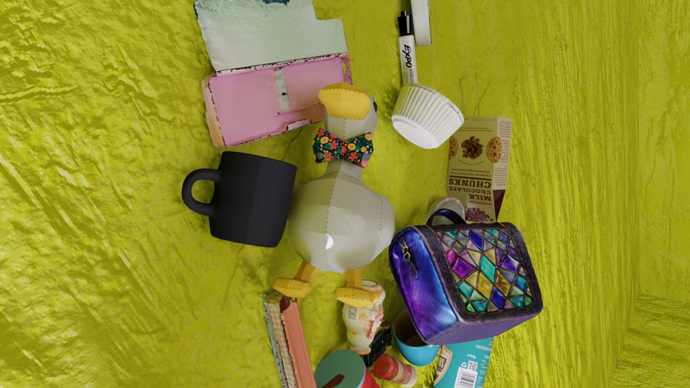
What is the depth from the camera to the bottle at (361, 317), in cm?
75.9
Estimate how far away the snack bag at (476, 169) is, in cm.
97.8
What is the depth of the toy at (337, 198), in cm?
62.6
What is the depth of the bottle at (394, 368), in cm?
87.1
